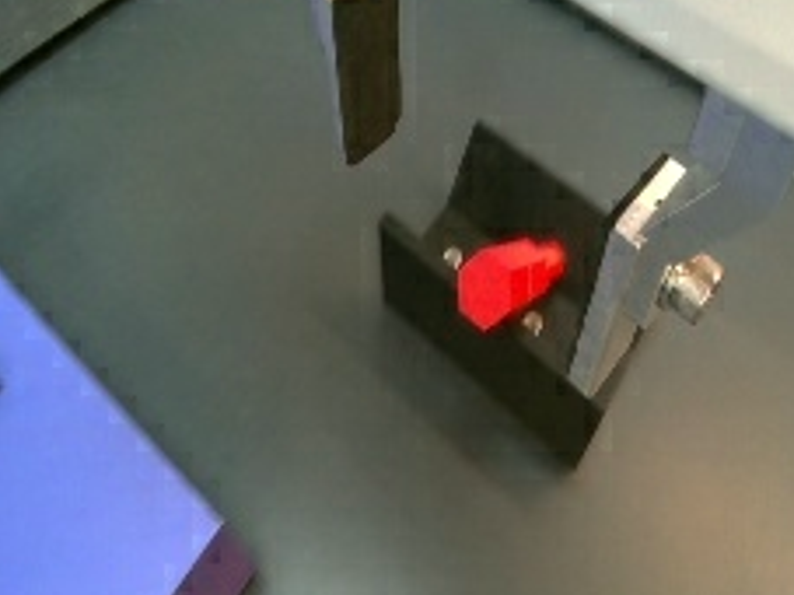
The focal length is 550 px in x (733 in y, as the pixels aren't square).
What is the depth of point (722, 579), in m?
0.244
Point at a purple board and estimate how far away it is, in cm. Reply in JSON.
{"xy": [113, 575], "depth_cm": 18.4}
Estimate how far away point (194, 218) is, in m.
0.315
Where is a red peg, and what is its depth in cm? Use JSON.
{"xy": [498, 281], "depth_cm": 20.3}
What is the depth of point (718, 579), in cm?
24.4
